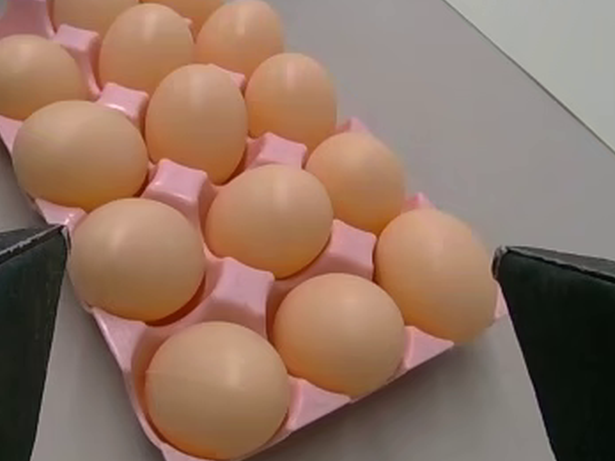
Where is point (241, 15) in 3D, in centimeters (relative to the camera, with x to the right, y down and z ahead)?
(-2.9, -9.5, 30.6)

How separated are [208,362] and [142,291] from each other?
32 mm

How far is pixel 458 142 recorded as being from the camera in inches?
14.32

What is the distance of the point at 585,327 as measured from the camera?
0.08 meters

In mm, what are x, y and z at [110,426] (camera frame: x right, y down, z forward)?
(-61, 61, 214)

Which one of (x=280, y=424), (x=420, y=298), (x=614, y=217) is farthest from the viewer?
(x=614, y=217)

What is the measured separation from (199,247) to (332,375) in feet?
0.19

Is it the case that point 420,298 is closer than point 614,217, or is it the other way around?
point 420,298

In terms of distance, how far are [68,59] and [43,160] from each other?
58 millimetres

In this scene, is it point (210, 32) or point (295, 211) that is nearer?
point (295, 211)

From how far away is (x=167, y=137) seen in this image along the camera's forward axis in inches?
9.95

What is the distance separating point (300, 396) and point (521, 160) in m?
0.21

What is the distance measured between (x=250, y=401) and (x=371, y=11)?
308 mm

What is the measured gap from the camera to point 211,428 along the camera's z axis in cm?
19.1

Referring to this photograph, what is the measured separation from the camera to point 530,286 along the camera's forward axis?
9.7 centimetres

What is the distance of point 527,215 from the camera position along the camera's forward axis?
0.34 metres

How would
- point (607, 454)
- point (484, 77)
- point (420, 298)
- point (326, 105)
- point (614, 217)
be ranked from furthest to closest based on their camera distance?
point (484, 77)
point (614, 217)
point (326, 105)
point (420, 298)
point (607, 454)

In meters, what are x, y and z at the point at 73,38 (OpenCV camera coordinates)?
(-0.098, -0.081, 0.284)

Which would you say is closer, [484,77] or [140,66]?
[140,66]

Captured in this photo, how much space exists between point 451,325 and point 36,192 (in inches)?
5.76

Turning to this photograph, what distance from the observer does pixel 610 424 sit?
8.0cm

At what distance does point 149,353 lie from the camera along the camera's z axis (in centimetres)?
20.8

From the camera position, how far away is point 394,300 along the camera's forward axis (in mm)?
243
